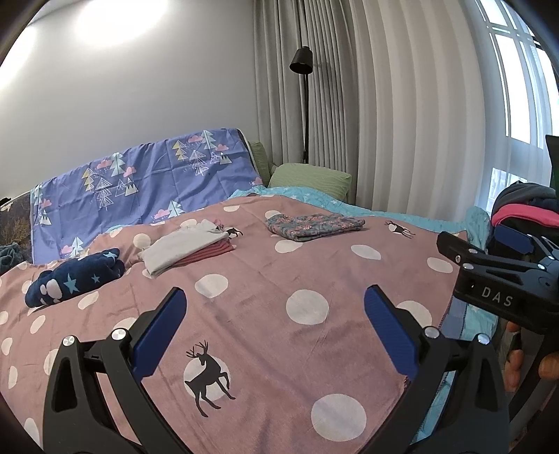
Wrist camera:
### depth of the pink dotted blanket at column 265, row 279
about 38.0 centimeters

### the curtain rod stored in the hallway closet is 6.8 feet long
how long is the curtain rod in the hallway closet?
6.8 feet

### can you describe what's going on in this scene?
it's a bedroom seen over a big bed, with several folded cloths lying on the covers and pale curtains behind. a black two-fingered gripper reaches in from the bottom, and someone's hand is partly visible at the right.

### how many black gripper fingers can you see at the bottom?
two

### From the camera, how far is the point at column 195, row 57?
about 105.9 centimeters

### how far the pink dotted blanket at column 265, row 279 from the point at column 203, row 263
about 15.7 centimeters

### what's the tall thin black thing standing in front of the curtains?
it looks like a floor lamp with a black shade.

